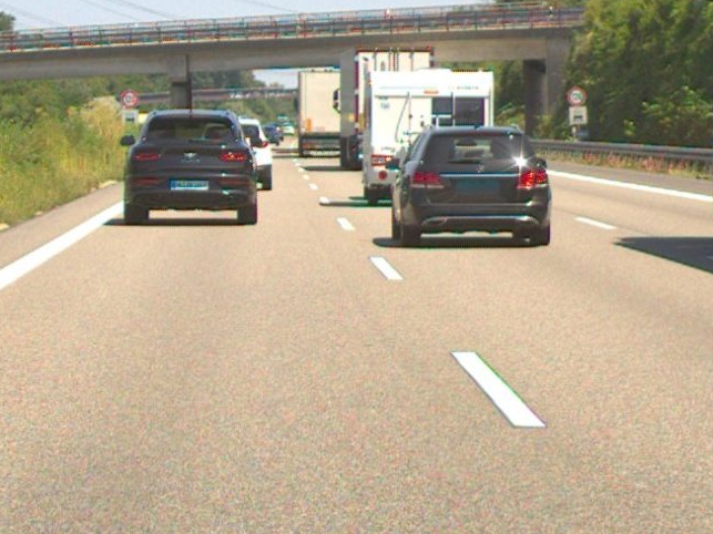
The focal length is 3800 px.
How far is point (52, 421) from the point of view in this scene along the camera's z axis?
19.1m

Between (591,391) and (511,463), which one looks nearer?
(511,463)

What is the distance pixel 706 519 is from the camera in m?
14.8

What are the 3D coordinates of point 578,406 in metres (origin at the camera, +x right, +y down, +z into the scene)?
(1.18, 0.73, 20.27)

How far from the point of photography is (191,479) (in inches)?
643

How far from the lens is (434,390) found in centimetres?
2174

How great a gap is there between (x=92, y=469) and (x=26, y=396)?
4.18m

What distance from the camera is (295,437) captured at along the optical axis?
18.5 m

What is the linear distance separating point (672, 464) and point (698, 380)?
545cm

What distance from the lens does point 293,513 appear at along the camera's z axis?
1485cm

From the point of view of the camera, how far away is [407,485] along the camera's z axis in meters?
16.1

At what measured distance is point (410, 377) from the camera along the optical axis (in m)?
22.8

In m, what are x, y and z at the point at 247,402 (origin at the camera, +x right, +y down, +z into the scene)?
(-0.59, 0.73, 20.66)

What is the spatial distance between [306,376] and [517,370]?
1.37 metres

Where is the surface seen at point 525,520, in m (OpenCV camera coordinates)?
(0.65, 0.97, 14.72)

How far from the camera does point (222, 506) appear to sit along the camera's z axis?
15.1 m

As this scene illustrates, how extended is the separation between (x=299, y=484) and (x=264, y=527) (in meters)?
1.83

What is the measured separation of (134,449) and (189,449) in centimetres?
26

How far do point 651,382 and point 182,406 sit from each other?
3.43 metres

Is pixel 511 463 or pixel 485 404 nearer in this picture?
pixel 511 463
